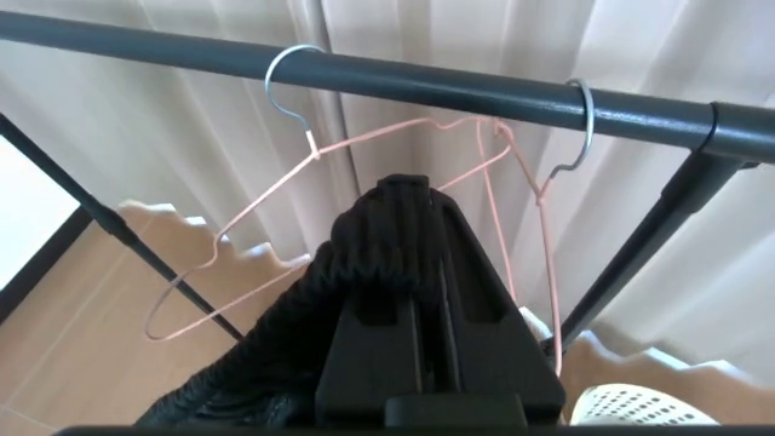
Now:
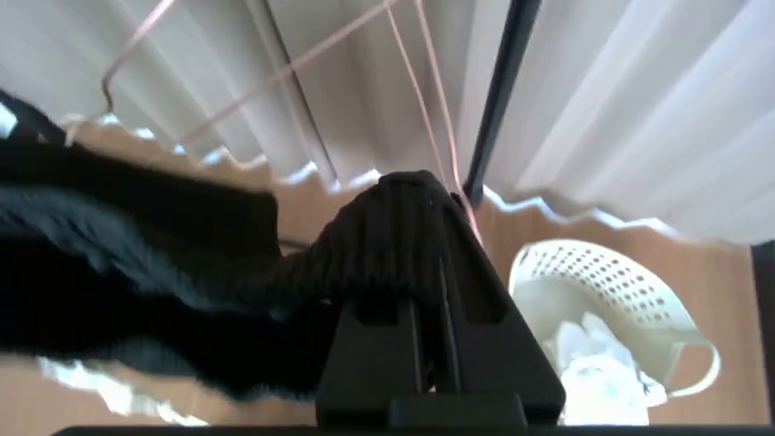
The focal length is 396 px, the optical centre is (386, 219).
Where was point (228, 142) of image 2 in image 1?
[272, 239]
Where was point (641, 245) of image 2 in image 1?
[708, 392]
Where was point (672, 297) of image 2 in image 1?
out of view
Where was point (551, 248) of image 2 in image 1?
[610, 395]
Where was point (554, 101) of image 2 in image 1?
[613, 240]
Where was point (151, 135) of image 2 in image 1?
[203, 222]
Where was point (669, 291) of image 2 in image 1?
out of view
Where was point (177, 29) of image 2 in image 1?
[251, 144]
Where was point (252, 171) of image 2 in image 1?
[293, 269]
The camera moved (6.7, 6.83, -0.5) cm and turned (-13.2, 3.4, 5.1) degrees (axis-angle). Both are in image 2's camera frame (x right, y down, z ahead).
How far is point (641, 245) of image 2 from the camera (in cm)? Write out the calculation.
Same point in image 1: (708, 392)
Lens distortion: small
Without the rotation = (708, 392) rotated by (13.2, -3.4, -5.1) degrees = (662, 262)
Shift in x = 662 - 641 = 21 px
Pixels from centre = 662 - 386 = 276 px
Depth = (focal length * move right - pixels from centre * move ahead) / shift = (396 * 6.7 - 276 * (-0.5)) / 21 = (2653.2 - (-138)) / 21 = 2791.2 / 21 = 132.9 cm
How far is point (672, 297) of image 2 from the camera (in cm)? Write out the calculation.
Same point in image 1: out of view, so can't triangulate
Depth by eye ~ 95.1 cm
